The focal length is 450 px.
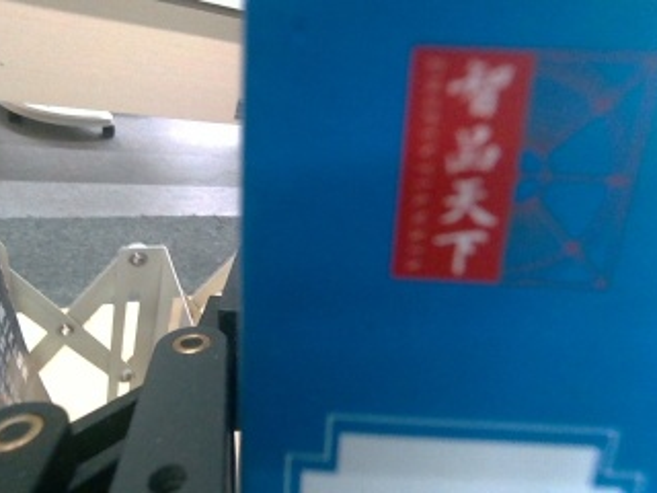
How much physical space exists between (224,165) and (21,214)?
83.8 cm

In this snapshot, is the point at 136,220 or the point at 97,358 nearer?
the point at 97,358

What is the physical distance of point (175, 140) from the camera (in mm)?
1956

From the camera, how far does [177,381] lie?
7.0 cm

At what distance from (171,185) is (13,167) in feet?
1.746

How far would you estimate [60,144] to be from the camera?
1650 mm

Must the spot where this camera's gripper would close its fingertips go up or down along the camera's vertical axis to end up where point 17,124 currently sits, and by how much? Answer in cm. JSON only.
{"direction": "up", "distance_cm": 48.7}

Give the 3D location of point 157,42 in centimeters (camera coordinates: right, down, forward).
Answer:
(-48.1, -57.3, 121.4)

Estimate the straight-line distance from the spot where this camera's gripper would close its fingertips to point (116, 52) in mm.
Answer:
1338

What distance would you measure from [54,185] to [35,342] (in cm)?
146.4

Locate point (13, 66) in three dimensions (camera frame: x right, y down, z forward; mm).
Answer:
(-824, -470, 1102)

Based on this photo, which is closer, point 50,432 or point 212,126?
point 50,432

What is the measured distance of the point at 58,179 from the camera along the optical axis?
1490mm

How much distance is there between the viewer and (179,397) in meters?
0.066

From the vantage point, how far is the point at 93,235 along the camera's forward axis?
1336 mm

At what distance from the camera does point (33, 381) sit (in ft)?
0.721

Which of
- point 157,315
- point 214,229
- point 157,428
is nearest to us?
point 157,428

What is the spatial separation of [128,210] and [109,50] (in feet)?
1.718

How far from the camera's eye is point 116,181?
1.585 m

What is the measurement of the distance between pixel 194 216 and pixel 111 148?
20.12 inches

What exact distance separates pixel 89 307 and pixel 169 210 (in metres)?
1.410

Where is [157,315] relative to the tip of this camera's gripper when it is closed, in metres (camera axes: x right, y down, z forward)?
(-0.101, 0.032, 0.137)

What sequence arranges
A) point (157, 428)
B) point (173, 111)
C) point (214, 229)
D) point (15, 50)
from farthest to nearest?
point (214, 229) → point (173, 111) → point (15, 50) → point (157, 428)

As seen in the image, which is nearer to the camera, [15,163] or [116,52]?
[116,52]

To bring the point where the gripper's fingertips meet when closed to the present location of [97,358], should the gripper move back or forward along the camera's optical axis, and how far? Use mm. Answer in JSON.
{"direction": "forward", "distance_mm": 143}

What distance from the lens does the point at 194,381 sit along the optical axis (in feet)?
0.231

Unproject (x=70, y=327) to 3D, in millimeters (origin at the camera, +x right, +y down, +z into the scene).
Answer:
(-142, 45, 235)
